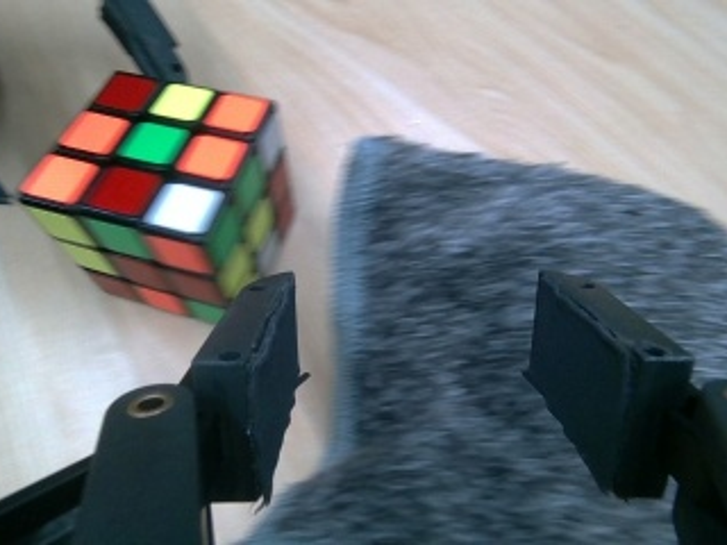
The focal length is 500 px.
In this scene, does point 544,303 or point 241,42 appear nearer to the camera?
point 544,303

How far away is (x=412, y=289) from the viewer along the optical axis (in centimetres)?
14.9

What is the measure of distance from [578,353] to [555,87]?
0.692 feet

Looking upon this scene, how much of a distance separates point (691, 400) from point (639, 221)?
104 mm

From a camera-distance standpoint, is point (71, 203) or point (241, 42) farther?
point (241, 42)

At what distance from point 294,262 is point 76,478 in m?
0.133

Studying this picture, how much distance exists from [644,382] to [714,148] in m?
0.222

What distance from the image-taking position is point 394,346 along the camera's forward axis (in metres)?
0.150

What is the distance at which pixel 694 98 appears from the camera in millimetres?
247

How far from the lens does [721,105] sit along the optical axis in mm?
245

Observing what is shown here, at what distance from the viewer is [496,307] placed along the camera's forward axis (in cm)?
15.0

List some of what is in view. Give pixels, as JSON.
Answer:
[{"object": "gray cloth", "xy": [530, 282]}]

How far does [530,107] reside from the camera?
240 millimetres

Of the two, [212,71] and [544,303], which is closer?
[544,303]

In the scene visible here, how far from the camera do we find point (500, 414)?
140 mm

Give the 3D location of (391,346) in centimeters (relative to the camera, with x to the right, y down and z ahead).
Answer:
(0.9, 2.2, 15.0)

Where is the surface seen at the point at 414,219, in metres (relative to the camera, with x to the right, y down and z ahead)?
(0.015, -0.016, 0.147)

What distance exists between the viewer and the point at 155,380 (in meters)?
0.168
